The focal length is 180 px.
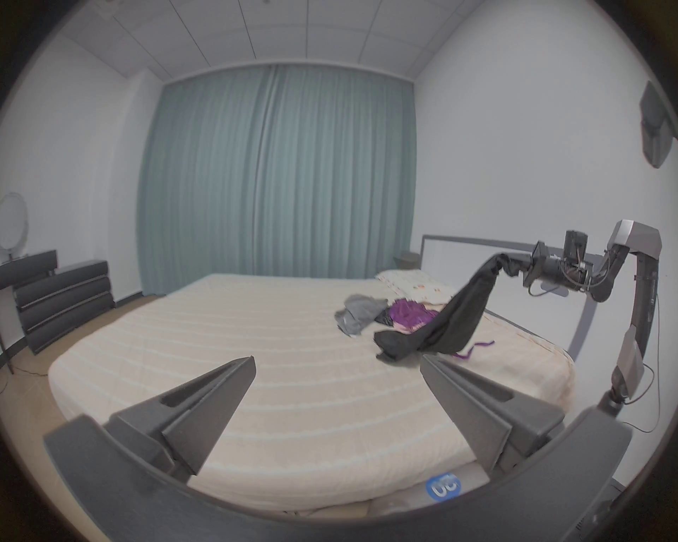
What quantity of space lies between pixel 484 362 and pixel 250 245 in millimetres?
1979

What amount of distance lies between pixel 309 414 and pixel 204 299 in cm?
92.0

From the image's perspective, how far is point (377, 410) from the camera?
0.37m

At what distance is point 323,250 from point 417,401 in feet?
5.33

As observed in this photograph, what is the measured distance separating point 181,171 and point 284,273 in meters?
1.67

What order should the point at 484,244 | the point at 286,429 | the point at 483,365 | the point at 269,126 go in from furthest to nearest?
the point at 269,126
the point at 484,244
the point at 483,365
the point at 286,429

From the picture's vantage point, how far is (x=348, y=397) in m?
0.41

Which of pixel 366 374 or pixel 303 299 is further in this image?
pixel 303 299

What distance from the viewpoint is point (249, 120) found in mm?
1479

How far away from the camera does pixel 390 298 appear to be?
3.850 ft

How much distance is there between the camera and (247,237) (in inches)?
68.22

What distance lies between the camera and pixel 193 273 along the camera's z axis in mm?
1716

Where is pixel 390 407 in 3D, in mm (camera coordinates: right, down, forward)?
(127, 335, 375)

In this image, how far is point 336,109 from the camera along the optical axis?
5.209ft

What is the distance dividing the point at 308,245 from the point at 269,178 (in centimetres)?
79.8

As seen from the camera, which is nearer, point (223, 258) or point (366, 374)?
point (366, 374)

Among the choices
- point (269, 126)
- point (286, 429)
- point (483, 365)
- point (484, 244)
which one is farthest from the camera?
point (269, 126)

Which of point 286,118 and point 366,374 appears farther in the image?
point 286,118

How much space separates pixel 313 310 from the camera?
36.57 inches

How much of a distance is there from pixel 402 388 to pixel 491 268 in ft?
1.27

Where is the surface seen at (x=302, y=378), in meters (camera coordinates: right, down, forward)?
(-0.100, 0.302, 0.465)

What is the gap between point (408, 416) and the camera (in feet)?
1.13

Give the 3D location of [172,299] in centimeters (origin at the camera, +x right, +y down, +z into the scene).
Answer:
(-98.0, 16.9, 84.3)
